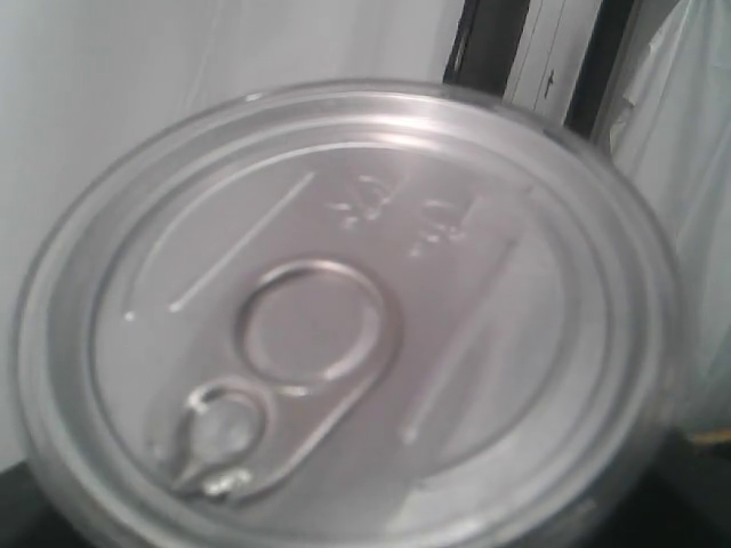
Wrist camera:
Query: Tell me which of the spot at pixel (21, 168) and the spot at pixel (223, 67) sits nearer to the lens. Use a full sentence.
Result: For the spot at pixel (21, 168) versus the spot at pixel (223, 67), closer to the camera is the spot at pixel (21, 168).
Query: Tell me which of the spot at pixel (584, 17) and the spot at pixel (712, 305) sits nearer to the lens. Use a full sentence.
Result: For the spot at pixel (584, 17) versus the spot at pixel (712, 305), closer to the camera is the spot at pixel (712, 305).
Query: Tell me which of the spot at pixel (57, 99) and the spot at pixel (668, 38) sits nearer to the lens. Use a full sentence.
Result: For the spot at pixel (57, 99) versus the spot at pixel (668, 38), closer to the camera is the spot at pixel (57, 99).
